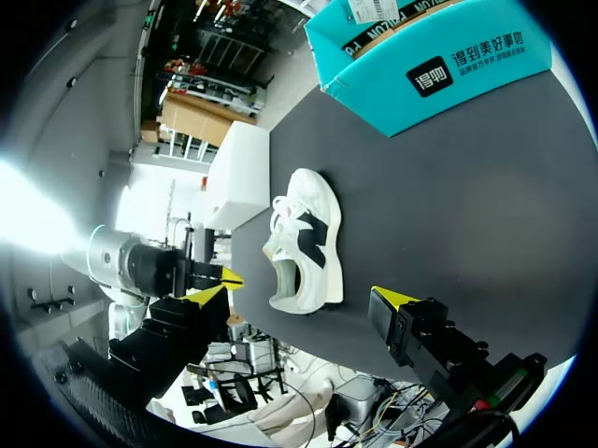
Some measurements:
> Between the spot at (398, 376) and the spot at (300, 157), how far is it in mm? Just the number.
535
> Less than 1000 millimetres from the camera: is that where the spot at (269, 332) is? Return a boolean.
true
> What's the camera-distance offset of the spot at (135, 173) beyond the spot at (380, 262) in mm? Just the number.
3311
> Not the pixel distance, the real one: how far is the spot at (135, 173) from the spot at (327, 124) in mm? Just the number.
5387
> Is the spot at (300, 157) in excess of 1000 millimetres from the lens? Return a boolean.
false
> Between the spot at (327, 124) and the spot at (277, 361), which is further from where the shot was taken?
spot at (277, 361)
